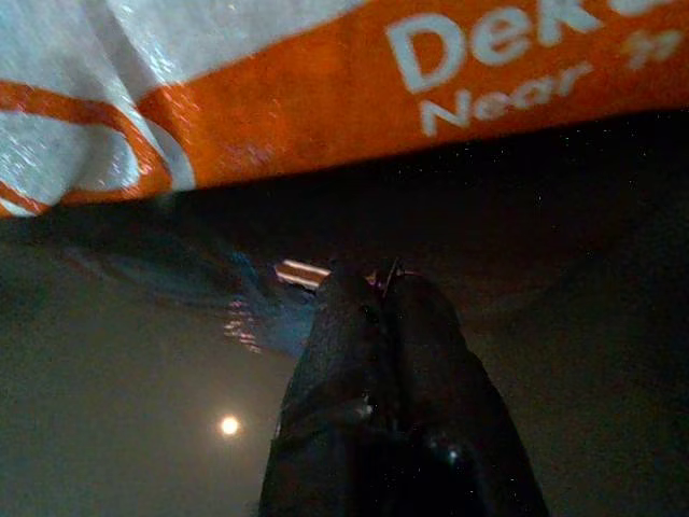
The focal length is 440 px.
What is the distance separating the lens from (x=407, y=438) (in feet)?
0.187

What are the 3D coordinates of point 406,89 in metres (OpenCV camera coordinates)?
(0.013, -0.035, 0.091)

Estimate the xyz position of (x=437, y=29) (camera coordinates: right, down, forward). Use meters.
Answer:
(0.017, -0.042, 0.080)

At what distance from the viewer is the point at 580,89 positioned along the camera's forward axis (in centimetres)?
9.8

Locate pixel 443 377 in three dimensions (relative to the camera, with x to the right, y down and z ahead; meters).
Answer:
(0.014, 0.017, 0.061)

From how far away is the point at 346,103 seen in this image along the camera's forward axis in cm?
9.3

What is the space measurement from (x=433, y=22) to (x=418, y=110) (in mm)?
21

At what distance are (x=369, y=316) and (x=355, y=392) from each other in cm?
1.6

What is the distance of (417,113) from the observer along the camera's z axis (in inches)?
3.82

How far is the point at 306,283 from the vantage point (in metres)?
0.130

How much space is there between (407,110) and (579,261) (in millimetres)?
73

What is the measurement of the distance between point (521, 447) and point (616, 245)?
0.299 ft

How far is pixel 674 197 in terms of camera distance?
0.409 ft

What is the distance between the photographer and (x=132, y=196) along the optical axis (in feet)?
0.437

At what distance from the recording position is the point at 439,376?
61 millimetres

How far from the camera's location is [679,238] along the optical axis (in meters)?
0.121
